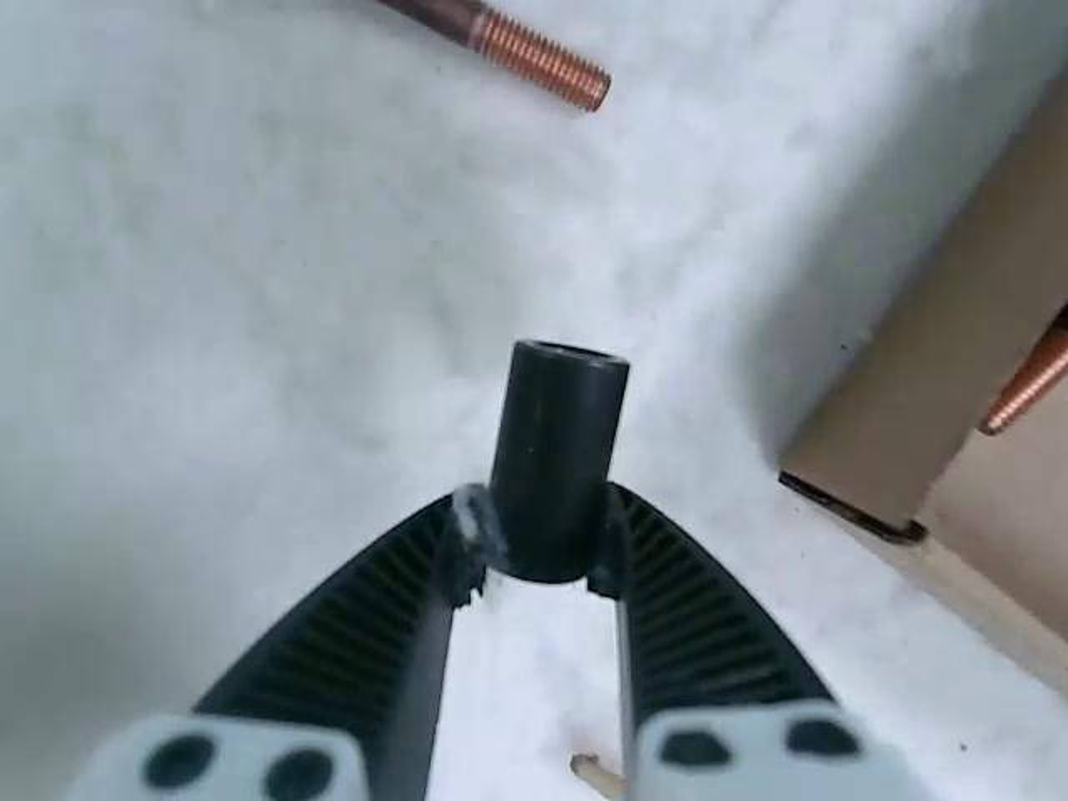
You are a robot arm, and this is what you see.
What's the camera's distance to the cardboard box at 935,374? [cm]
15.3cm

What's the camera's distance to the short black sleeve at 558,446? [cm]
11.7cm

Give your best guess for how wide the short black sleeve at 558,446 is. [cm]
1.8cm

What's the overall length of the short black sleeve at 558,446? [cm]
3.8cm

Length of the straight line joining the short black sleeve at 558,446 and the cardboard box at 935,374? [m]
0.086m

